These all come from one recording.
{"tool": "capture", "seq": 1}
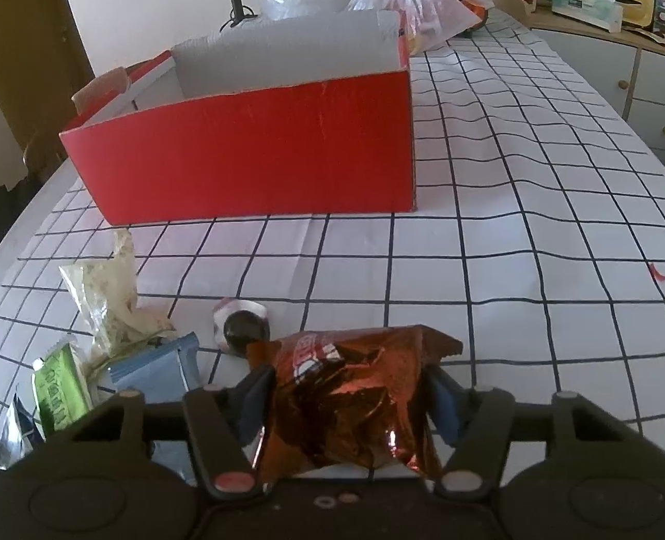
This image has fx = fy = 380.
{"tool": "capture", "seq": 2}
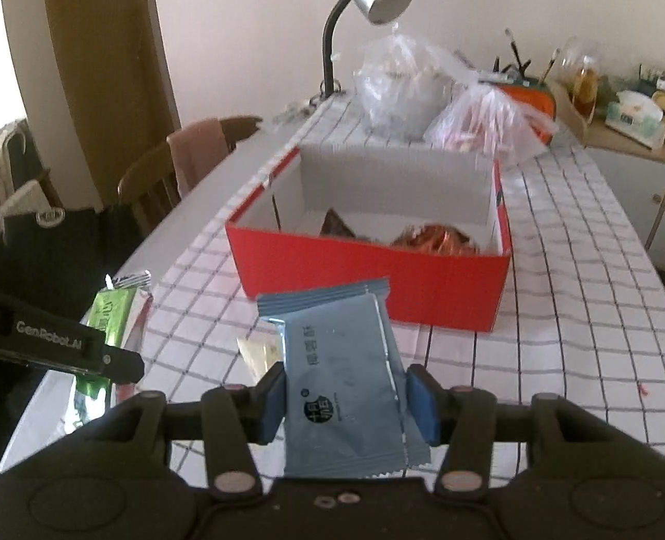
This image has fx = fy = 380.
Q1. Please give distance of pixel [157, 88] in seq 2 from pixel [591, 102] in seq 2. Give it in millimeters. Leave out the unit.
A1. 2705

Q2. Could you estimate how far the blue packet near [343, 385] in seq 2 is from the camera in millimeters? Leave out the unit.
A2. 126

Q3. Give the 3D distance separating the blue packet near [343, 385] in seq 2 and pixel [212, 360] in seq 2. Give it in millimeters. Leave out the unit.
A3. 296

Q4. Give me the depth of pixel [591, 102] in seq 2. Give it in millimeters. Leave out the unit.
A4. 742

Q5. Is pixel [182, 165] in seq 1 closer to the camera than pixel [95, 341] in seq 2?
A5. No.

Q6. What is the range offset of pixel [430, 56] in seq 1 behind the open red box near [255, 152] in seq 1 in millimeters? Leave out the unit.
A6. 262

